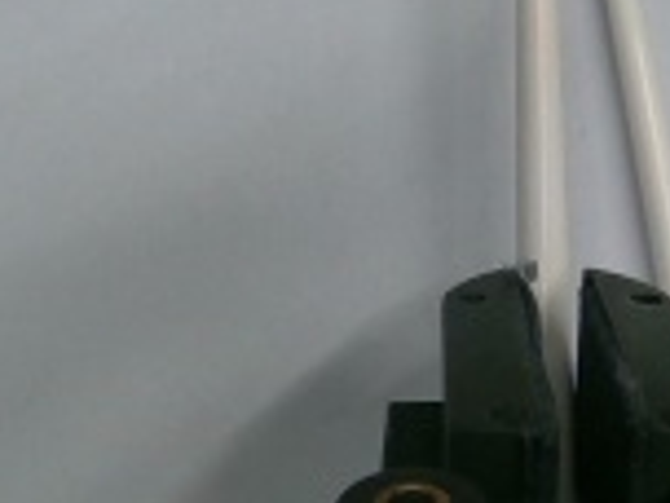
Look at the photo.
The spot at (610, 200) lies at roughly five inches from the camera.
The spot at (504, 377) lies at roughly three inches from the camera.
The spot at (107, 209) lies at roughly five inches from the camera.
